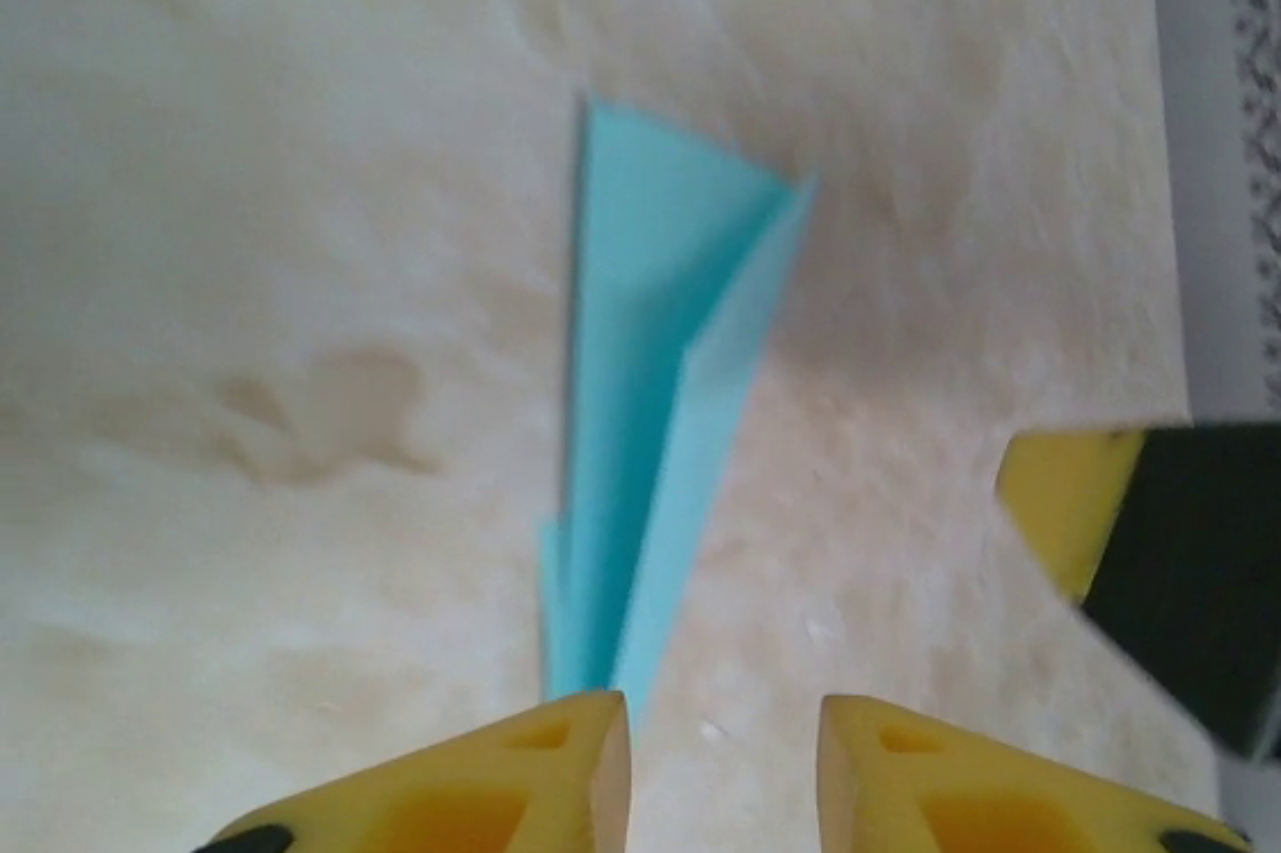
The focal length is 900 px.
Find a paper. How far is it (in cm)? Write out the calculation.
Location: (689, 236)
Edge pixels: (545, 691), (704, 142)
Span in pixels = √((704 − 545)² + (691 − 142)²) = 572 px
True span ≈ 15.3 cm
Depth = focal length × true span / span in pixels = 900 × 15.3 / 572 = 24.1 cm
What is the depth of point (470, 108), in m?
0.20
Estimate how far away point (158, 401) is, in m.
0.15
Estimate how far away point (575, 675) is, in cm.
20.6
